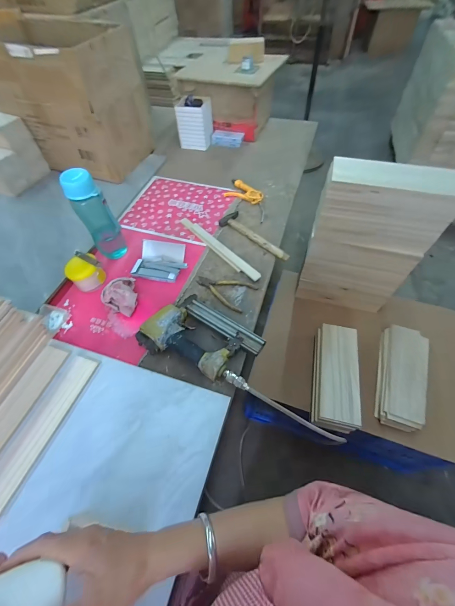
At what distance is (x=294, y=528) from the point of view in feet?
1.001

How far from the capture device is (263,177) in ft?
3.127

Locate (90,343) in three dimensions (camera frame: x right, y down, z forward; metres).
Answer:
(-0.316, 0.092, 0.612)

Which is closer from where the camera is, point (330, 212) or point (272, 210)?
point (330, 212)

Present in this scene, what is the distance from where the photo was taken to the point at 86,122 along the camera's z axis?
0.790 meters

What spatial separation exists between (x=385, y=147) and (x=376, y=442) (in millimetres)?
2404

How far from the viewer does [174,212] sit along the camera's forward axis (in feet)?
2.826

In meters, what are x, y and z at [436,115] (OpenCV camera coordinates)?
(1.212, -1.090, 1.544)

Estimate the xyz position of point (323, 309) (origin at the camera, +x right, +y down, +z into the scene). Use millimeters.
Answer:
(347, 24, 960)

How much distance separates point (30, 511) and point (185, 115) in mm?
1180

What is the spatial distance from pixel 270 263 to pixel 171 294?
0.273 meters

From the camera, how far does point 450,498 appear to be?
3.155ft

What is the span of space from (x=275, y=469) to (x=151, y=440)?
0.755 metres

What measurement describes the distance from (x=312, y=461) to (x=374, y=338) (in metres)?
0.525

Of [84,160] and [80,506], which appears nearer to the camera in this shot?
[80,506]

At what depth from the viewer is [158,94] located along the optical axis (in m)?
1.372

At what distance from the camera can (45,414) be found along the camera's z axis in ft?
1.650

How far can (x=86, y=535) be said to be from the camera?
0.290 meters

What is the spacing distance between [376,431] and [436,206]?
0.582 meters

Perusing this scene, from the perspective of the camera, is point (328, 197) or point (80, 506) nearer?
point (80, 506)

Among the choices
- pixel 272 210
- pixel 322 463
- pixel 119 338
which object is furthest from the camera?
pixel 322 463

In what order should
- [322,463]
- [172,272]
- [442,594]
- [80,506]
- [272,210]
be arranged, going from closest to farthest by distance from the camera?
[442,594], [80,506], [172,272], [272,210], [322,463]

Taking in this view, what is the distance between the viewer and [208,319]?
1.967 feet
